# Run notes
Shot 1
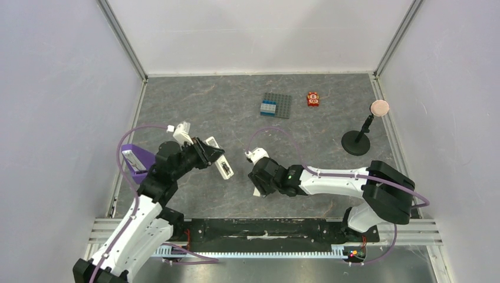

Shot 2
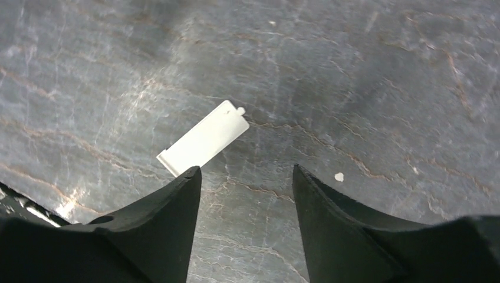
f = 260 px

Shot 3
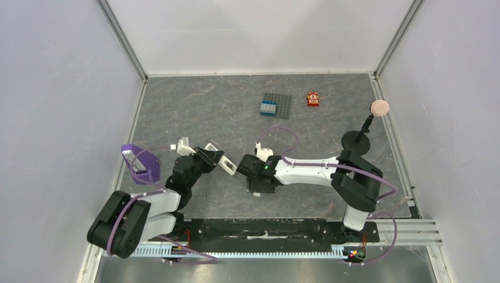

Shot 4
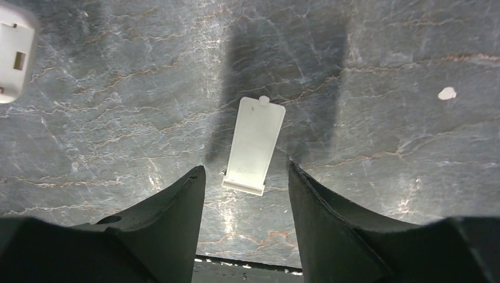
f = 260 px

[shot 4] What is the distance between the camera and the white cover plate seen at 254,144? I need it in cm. ~14.6 cm.
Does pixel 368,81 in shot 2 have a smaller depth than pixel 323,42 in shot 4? No.
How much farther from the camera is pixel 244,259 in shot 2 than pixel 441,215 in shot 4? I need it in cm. 4.2 cm.
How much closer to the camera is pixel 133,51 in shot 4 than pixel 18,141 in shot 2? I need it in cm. 4.2 cm.
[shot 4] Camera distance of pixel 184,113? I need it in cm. ~14.2 cm.
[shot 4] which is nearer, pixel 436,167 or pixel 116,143 Pixel 436,167.
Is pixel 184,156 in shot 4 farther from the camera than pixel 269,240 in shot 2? No.
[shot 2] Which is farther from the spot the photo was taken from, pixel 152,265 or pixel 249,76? Pixel 249,76.
